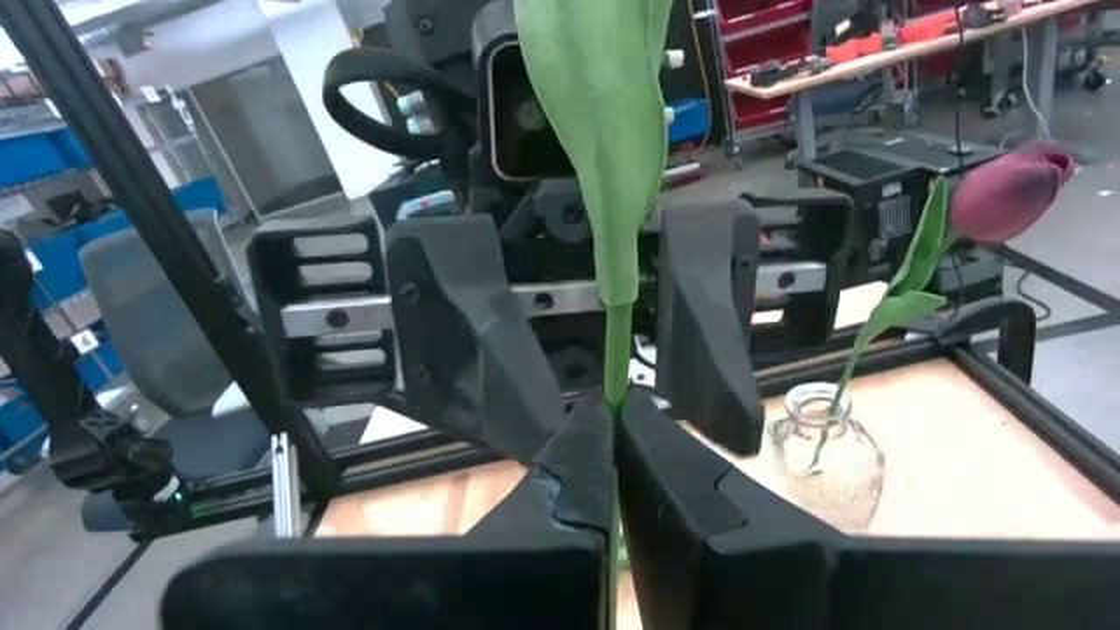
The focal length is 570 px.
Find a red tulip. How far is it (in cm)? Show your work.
Location: (1005, 195)
Edges: (996, 160), (1029, 226)
Apparent size = sqrt((1029 - 996)^2 + (226 - 160)^2) = 74 px
Real size ≈ 3.2 cm
Distance from the camera = focal length * real size / apparent size = 570 * 3.2 / 74 = 24.6 cm
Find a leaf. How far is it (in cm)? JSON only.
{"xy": [916, 272], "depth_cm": 30.5}
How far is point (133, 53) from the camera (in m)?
3.889
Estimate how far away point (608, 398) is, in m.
0.103
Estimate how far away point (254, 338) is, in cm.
59.6
